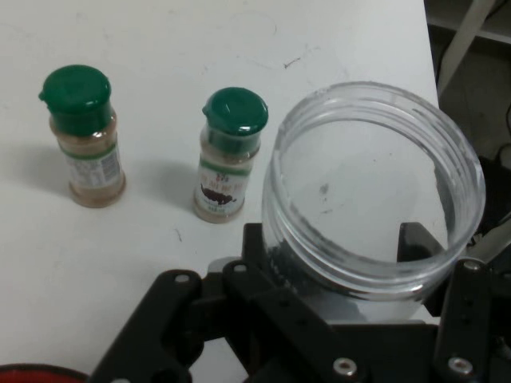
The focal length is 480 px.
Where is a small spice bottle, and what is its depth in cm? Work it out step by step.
Position in the image: (77, 91)
Endpoints: (59, 145), (116, 126)
Size in the image = √((116 - 59)² + (145 - 126)²) = 60 px
Real size ≈ 3.5 cm
Depth = focal length × real size / size in the image = 480 × 3.5 / 60 = 28.0 cm
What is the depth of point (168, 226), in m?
0.34
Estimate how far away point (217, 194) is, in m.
0.32
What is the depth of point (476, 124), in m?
1.25
